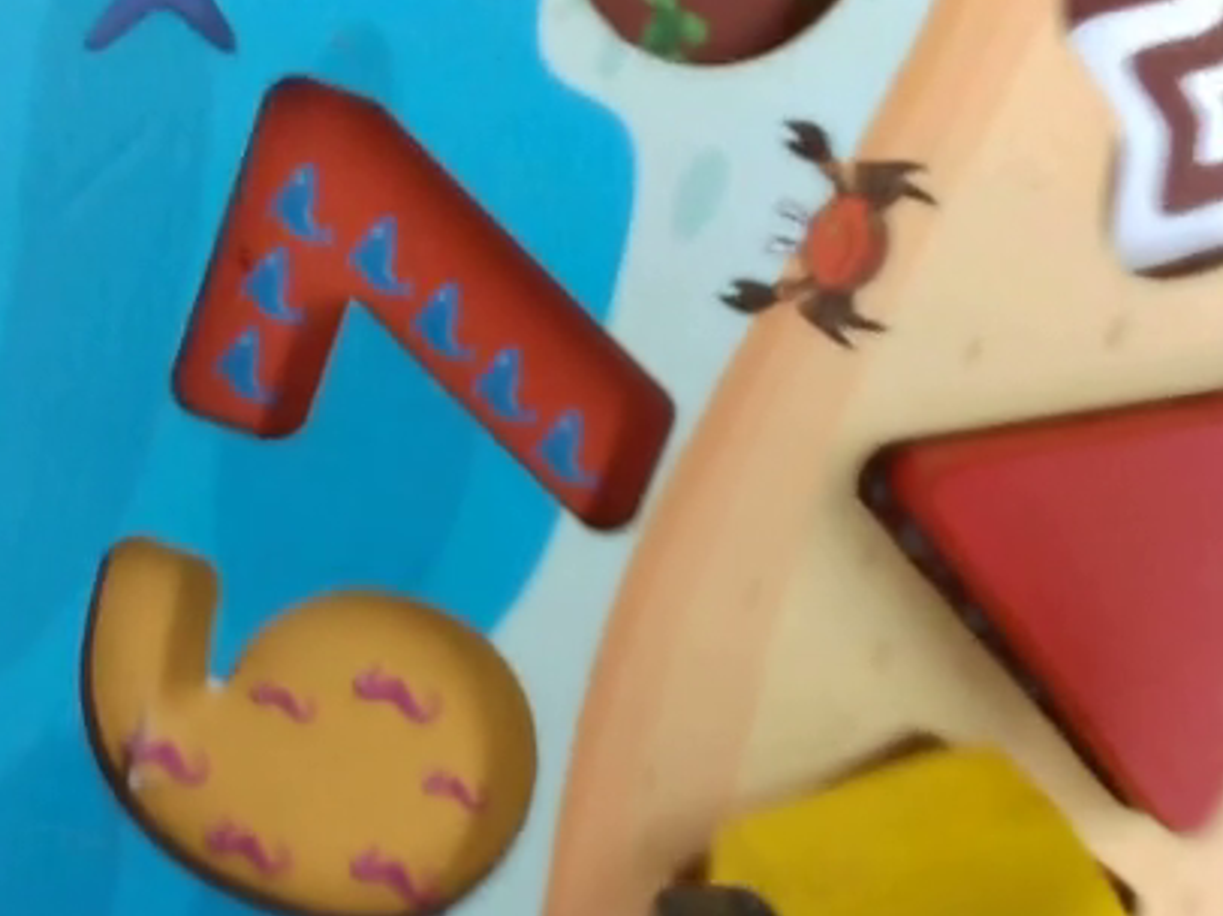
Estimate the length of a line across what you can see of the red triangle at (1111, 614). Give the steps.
Physical size ≈ 3.0 cm
Endpoints: (1084, 417), (1138, 805)
Size in pixels = √((1138 − 1084)² + (805 − 417)²) = 392 px
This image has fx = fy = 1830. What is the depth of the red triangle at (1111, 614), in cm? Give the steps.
Distance from the camera = focal length × physical size ÷ size in pixels = 1830 × 3.0 ÷ 392 = 14.0 cm
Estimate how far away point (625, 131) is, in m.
0.137
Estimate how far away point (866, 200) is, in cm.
13.6
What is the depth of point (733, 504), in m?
0.141
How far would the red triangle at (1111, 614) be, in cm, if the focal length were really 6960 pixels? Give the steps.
Distance from the camera = focal length × physical size ÷ size in pixels = 6960 × 3.0 ÷ 392 = 53.3 cm
